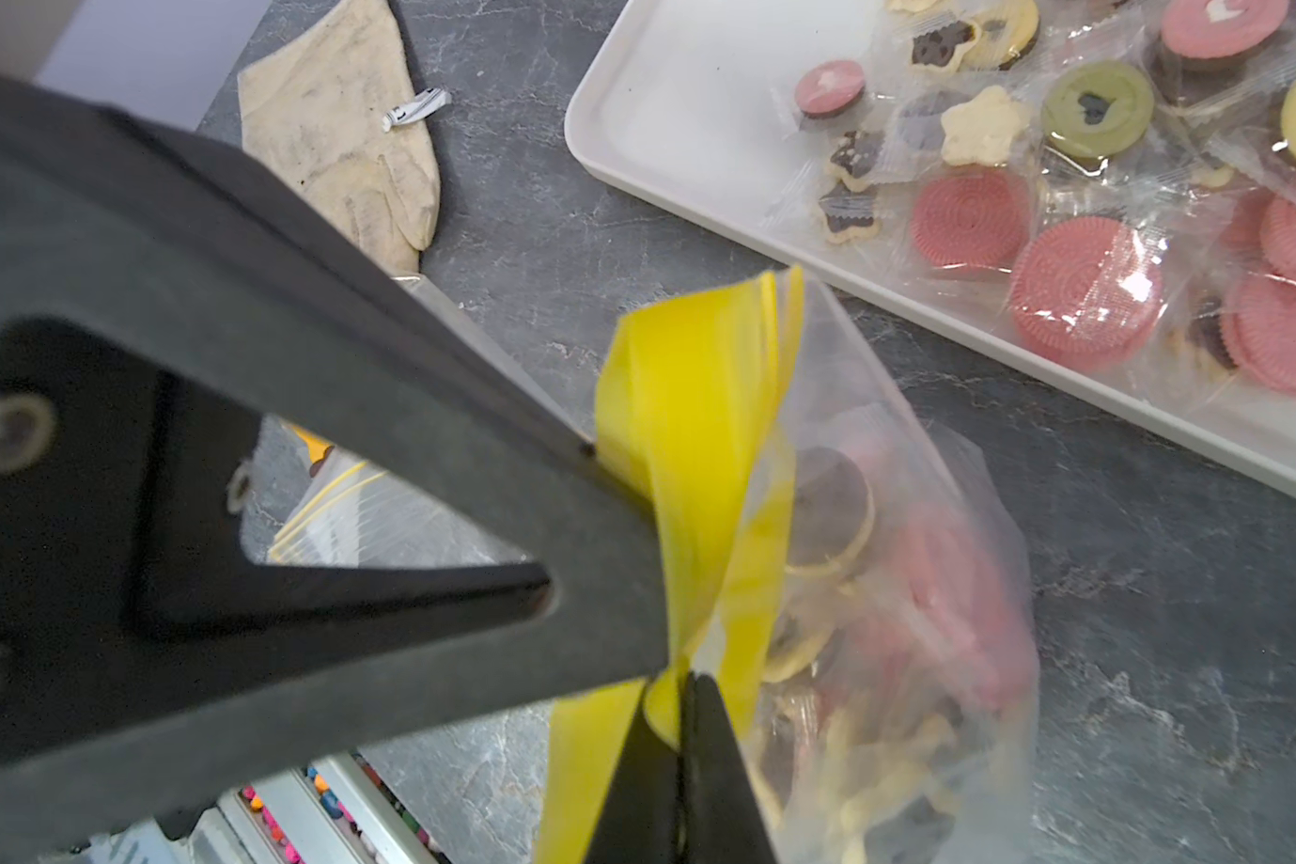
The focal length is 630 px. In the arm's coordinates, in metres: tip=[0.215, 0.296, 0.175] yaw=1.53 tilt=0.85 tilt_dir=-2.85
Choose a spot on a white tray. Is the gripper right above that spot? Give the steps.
White tray: at (752, 0)
Going straight down, the gripper lands at: (825, 643)
Gap right in the picture ≈ -0.015 m
Gap up in the picture ≈ 0.285 m
Picture right, in the arm's axes = (cos(yaw), sin(yaw)) = (cos(1.53), sin(1.53)) = (0.041, 0.999)
Picture up, in the arm's axes = (-sin(yaw), cos(yaw)) = (-0.999, 0.041)
Move = gap right · picture right + gap up · picture up = -0.015 · (0.041, 0.999) + 0.285 · (-0.999, 0.041) = (-0.285, -0.003) m
Goal = tip + move = (0.215, 0.296) + (-0.285, -0.003) = (-0.070, 0.293) m
Distance to move = √((-0.285)² + (-0.003)²) = 0.285 m
Lined up (within 0.02 m)? 0.285 ≥ 0.02, so no
